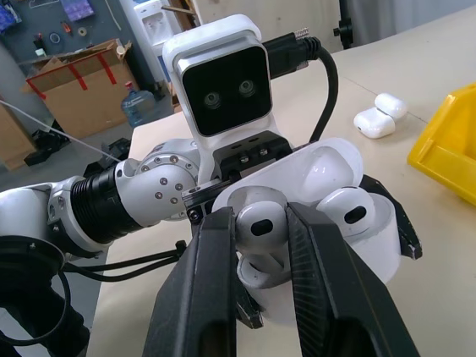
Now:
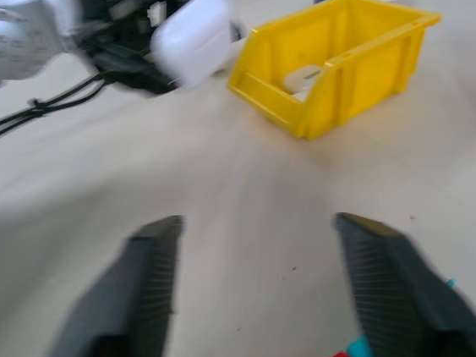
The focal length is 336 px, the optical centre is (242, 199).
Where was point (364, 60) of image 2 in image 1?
out of view
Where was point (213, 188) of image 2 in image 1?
[403, 297]
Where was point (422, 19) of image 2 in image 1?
out of view
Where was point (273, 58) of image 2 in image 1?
[471, 126]
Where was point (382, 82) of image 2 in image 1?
out of view
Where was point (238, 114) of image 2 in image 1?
[420, 193]
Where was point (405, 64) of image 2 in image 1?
out of view
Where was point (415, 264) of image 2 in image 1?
on the gripper
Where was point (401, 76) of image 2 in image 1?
out of view
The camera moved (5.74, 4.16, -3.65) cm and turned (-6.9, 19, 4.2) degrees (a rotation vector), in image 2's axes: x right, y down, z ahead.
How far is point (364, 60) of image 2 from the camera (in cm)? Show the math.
Match in image 1: out of view, so can't triangulate
Estimated depth ≈ 29.0 cm
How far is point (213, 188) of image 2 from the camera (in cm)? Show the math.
Match in image 1: (403, 297)
Lens distortion: small
Corrected for the turn = (403, 297) rotated by (6.9, -19, -4.2) degrees = (283, 240)
Parallax in x = 283 - 213 = 70 px
Pixels from centre = 283 - 242 = 41 px
Depth = (focal length · move right - pixels from centre · move ahead) / parallax = (336 · 5.74 - 41 · (-3.65)) / 70 = (1928.64 - (-149.65)) / 70 = 2078.29 / 70 = 29.7 cm
